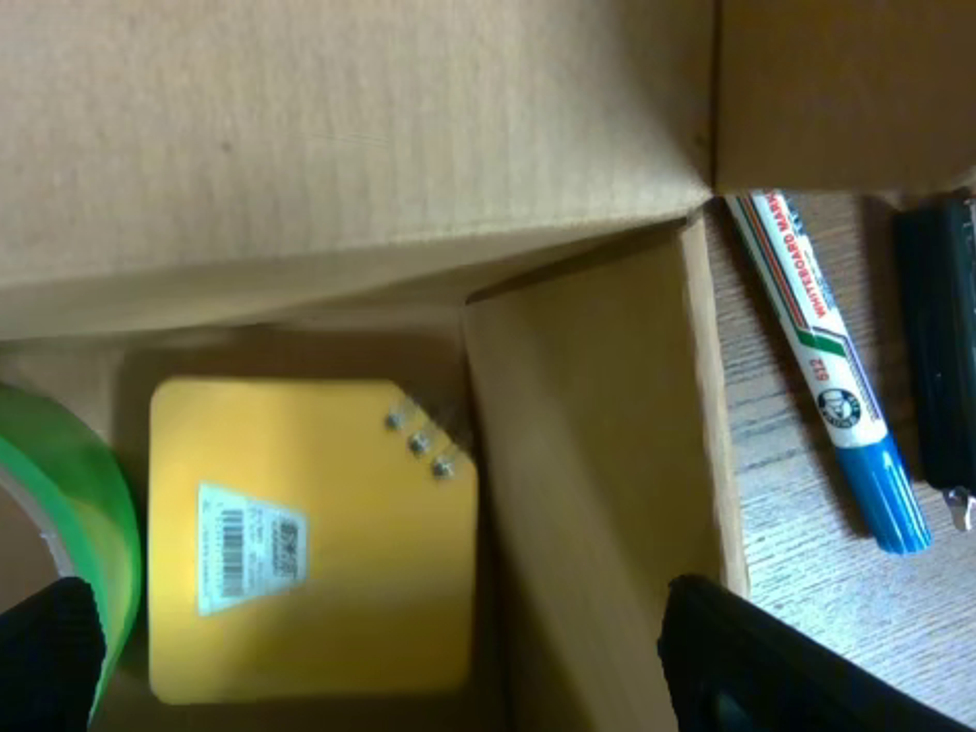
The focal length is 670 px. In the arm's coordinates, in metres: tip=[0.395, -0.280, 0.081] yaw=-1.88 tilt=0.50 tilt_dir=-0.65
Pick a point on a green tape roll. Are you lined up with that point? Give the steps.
Green tape roll: at (38, 466)
Where the gripper would land: (333, 513)
Offset right in the image ≈ -0.059 m
Offset up in the image ≈ 0.017 m
Image right, in the arm's axes = (cos(yaw), sin(yaw)) = (cos(-1.88), sin(-1.88)) = (-0.304, -0.953)
Image up, in the arm's axes = (-sin(yaw), cos(yaw)) = (0.953, -0.304)
Move = offset right · image right + offset up · image up = -0.059 · (-0.304, -0.953) + 0.017 · (0.953, -0.304) = (0.034, 0.051) m
Goal = tip + move = (0.395, -0.280) + (0.034, 0.051) = (0.429, -0.229) m
Length of the move = √(0.034² + 0.051²) = 0.061 m
Lined up (within 0.02 m)? 0.061 ≥ 0.02, so no
